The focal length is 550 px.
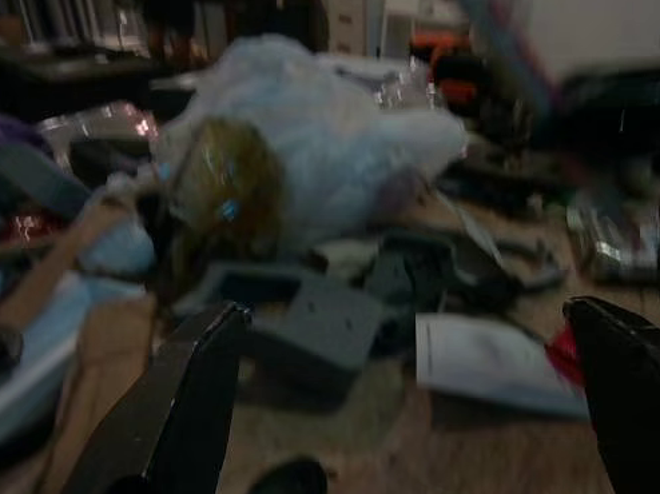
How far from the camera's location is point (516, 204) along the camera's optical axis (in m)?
0.417

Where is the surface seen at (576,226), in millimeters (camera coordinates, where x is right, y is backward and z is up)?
(173, -373, 15)

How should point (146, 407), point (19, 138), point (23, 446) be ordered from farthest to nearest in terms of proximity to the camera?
point (19, 138) > point (23, 446) > point (146, 407)

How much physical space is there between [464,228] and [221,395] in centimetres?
26.4

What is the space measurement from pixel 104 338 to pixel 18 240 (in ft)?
0.596

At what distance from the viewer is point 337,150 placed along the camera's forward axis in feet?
1.021

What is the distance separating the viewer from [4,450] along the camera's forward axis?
0.711 feet

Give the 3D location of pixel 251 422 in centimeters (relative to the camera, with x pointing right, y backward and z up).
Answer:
(-3.2, -22.9, -7.3)

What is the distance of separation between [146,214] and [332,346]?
0.156 meters

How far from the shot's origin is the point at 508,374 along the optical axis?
0.806 feet

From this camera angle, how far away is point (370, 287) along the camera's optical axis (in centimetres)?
30.1

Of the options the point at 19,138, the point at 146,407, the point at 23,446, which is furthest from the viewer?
the point at 19,138

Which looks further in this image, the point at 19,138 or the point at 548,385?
the point at 19,138

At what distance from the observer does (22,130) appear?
0.448m

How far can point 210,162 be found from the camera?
276 mm

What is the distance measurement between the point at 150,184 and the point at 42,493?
18.3 cm

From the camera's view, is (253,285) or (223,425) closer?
(223,425)

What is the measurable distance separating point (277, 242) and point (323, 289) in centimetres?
5.8

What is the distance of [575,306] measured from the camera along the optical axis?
0.101m

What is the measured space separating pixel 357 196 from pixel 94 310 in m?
0.151

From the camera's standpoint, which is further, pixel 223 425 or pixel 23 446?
pixel 23 446

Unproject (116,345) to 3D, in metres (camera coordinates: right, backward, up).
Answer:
(-0.094, -0.248, -0.043)

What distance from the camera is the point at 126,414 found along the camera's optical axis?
73 mm
